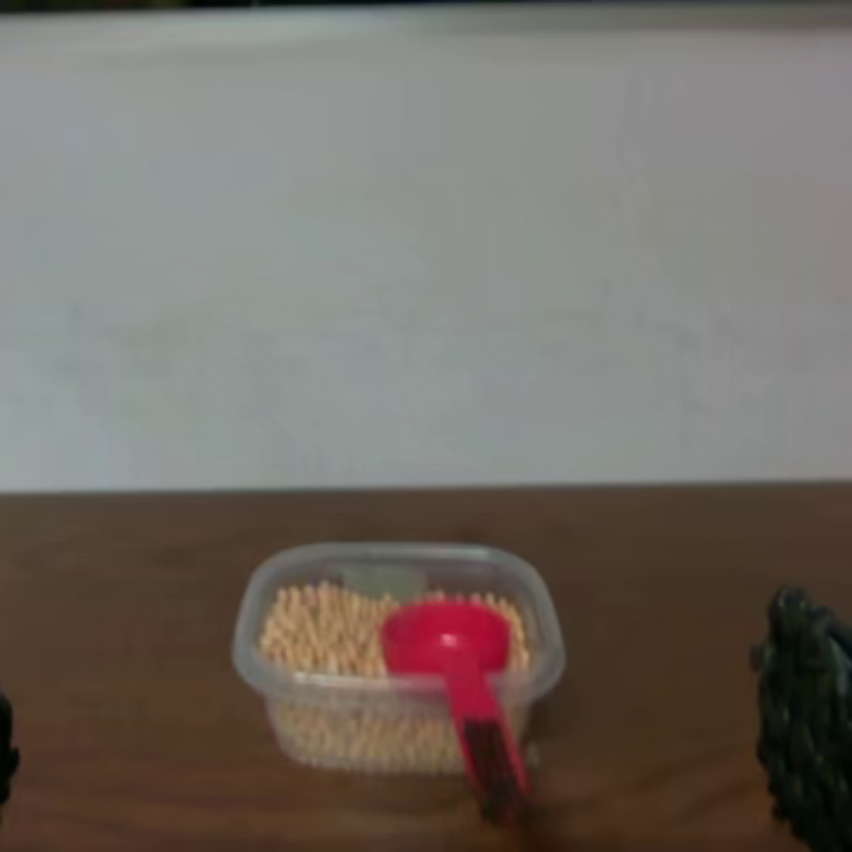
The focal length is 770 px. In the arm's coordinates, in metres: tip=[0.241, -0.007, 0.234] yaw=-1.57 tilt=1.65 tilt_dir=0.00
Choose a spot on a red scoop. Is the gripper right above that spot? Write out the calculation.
Red scoop: pixel (446, 640)
Spot straight below the gripper: below the picture
Error right in the picture ≈ 0.046 m
Error up in the picture ≈ 0.264 m
Picture right, in the arm's axes = (cos(yaw), sin(yaw)) = (cos(-1.57), sin(-1.57)) = (0.001, -1.000)
Picture up, in the arm's axes = (-sin(yaw), cos(yaw)) = (1.000, 0.001)
Move = error right × picture right + error up × picture up = 0.046 × (0.001, -1.000) + 0.264 × (1.000, 0.001) = (0.264, -0.046) m
Goal = tip + move = (0.241, -0.007) + (0.264, -0.046) = (0.505, -0.053) m
Length of the move = √(0.264² + (-0.046)²) = 0.268 m
Lined up (within 0.02 m)? 0.268 ≥ 0.02, so no
